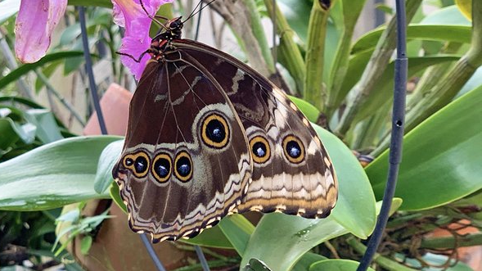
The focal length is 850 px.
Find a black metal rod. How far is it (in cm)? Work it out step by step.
Location: (91, 72)
Opposite edges: (78, 6), (104, 134)
Apparent span = √((104 − 78)² + (134 − 6)²) = 131 px
Physical span ≈ 6.0 cm
Depth = focal length × physical span ÷ apparent span = 850 × 6.0 ÷ 131 = 38.9 cm
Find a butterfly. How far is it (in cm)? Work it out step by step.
Location: (214, 143)
Opposite edges: (131, 104), (335, 200)
Apparent span = √((335 − 131)² + (200 − 104)²) = 225 px
Physical span ≈ 8.6 cm
Depth = focal length × physical span ÷ apparent span = 850 × 8.6 ÷ 225 = 32.5 cm
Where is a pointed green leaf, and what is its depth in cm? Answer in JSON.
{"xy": [30, 178], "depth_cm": 38.9}
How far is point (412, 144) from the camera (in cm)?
37.7
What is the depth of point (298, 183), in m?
0.319
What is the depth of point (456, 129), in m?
0.370
